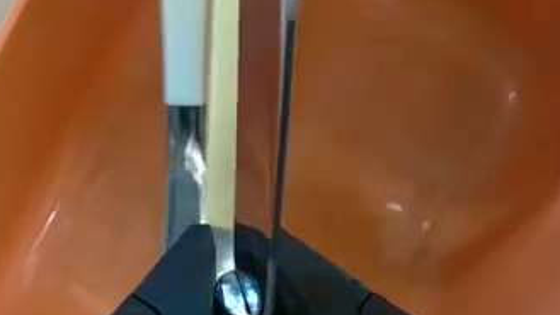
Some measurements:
Which is closest to the camera between the slim utensil located at <222, 60> and the bin located at <43, 198>?
Looks like the slim utensil.
Estimate how far pixel <387, 266> lies from the slim utensil located at <222, 60> in the physical scene. Roughly is fine.
Estimated: 86 mm.
quick q: pixel <211, 249> under 40 mm from the cam? Yes or no?
no
